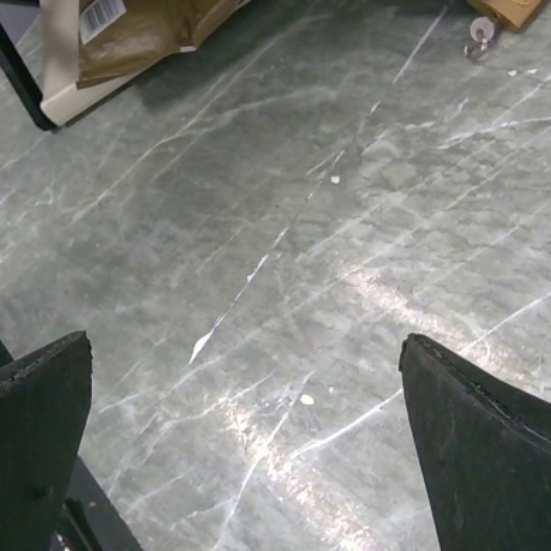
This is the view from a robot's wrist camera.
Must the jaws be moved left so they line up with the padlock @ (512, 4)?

No

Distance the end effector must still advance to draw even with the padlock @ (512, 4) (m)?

0.258

